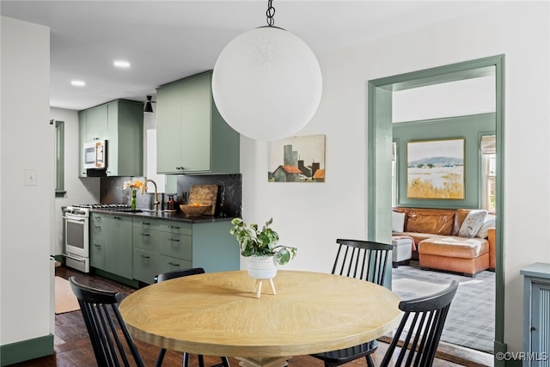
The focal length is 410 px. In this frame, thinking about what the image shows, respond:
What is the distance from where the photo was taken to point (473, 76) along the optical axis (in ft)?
9.81

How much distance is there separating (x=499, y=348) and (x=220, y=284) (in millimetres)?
1864

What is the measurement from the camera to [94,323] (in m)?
1.44

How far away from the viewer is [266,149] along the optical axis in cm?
421

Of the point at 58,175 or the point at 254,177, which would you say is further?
the point at 58,175

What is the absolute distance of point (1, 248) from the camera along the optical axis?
282cm

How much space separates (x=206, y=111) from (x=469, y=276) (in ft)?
13.4

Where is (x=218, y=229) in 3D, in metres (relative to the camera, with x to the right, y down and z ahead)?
(-0.58, 0.48, 4.29)

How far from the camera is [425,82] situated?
3.17 metres

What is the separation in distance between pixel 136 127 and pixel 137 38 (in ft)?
9.24

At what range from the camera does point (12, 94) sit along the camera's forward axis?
2.88m

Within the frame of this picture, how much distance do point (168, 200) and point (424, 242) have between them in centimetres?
367

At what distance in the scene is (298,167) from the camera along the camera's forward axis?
389 cm

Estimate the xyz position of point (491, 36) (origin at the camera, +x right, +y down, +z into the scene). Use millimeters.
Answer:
(1423, -964, 2717)

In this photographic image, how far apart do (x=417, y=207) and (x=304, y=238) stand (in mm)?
4263

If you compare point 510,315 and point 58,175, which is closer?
point 510,315

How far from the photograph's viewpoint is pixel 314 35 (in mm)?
3279

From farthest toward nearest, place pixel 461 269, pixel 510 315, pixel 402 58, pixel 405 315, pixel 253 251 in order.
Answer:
pixel 461 269, pixel 402 58, pixel 510 315, pixel 253 251, pixel 405 315

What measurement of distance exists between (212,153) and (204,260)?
109cm

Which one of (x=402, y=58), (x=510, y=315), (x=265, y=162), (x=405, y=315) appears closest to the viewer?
(x=405, y=315)

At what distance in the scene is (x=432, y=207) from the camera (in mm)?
7219

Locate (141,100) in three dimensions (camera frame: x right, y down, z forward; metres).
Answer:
(-1.91, -1.18, 5.92)

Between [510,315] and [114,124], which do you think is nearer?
[510,315]
